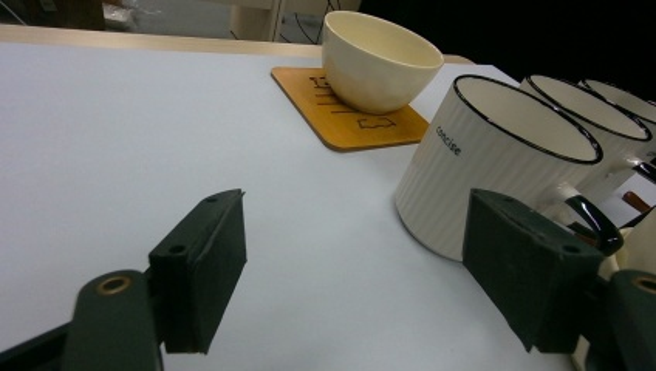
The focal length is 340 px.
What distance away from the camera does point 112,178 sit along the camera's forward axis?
0.19 meters

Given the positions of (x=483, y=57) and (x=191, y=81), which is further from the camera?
(x=483, y=57)

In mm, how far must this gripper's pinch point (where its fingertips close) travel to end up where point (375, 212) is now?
127

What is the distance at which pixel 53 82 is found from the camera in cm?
24.1

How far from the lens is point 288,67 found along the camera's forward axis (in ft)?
1.18

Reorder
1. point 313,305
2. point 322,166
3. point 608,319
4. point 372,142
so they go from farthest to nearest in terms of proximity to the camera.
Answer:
point 372,142
point 322,166
point 313,305
point 608,319

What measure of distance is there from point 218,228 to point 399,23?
1.60 metres

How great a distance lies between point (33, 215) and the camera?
0.16 meters

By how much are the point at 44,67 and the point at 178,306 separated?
285 millimetres

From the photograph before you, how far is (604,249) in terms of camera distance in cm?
14.7

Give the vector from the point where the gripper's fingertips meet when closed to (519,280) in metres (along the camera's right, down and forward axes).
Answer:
(0.034, 0.015, -0.036)

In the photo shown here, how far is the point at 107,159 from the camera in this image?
8.00 inches

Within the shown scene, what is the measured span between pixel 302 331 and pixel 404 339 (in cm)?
5.4

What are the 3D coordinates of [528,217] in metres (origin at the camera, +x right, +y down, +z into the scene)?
(0.050, 0.008, 0.082)

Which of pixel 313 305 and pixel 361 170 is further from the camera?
pixel 361 170

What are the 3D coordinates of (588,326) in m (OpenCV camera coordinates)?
(0.052, 0.028, 0.066)

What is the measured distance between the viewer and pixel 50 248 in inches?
6.11

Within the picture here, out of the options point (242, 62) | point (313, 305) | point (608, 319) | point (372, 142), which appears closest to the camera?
point (608, 319)

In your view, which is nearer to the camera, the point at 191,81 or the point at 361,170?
the point at 361,170

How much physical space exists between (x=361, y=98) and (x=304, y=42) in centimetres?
201.8

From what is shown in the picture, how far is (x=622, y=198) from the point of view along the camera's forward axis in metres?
0.37

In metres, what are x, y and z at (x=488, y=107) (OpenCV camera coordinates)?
(0.111, -0.053, 0.229)

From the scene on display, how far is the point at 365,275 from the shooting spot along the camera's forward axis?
19.5cm

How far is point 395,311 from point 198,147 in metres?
0.17

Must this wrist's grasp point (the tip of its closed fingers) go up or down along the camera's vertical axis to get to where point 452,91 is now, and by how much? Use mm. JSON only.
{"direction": "up", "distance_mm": 59}

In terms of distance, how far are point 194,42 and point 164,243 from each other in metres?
0.40

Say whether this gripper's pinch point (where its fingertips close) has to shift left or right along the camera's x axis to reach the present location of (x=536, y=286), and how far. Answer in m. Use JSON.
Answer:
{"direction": "right", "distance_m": 0.034}
